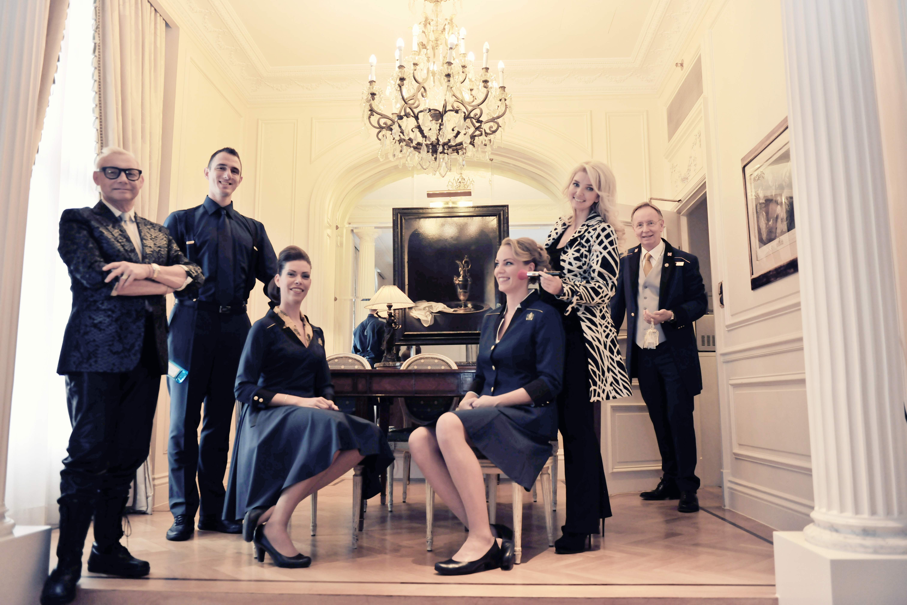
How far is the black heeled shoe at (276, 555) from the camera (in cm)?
282.8
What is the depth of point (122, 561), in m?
2.663
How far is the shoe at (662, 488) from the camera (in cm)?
461.4
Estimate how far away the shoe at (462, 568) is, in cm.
263.9
